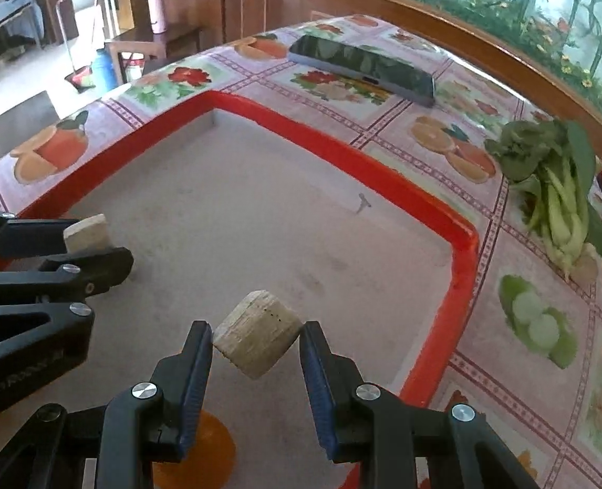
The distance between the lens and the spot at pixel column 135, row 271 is 0.148 m.
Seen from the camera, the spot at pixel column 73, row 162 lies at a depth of 0.181 m.
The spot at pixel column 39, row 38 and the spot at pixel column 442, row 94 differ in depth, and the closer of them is the spot at pixel column 442, row 94.
